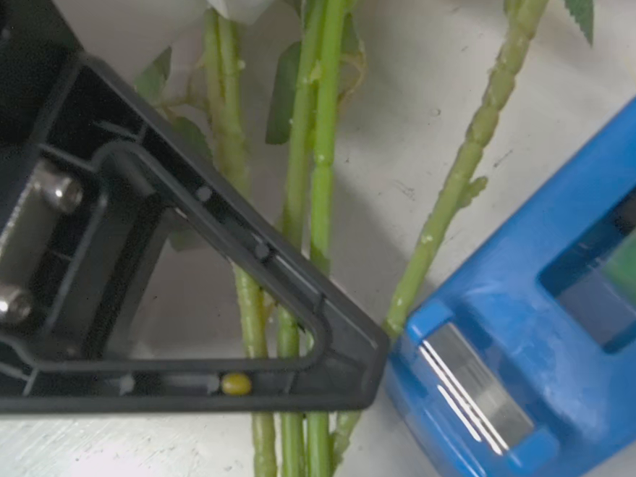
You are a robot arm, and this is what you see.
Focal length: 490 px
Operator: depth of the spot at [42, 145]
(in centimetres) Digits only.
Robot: 8
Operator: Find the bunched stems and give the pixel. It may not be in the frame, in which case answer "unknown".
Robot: [299, 171]
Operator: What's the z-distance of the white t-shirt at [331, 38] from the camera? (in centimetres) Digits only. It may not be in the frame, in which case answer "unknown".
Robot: unknown
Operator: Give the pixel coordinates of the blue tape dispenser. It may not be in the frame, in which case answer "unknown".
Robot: [527, 386]
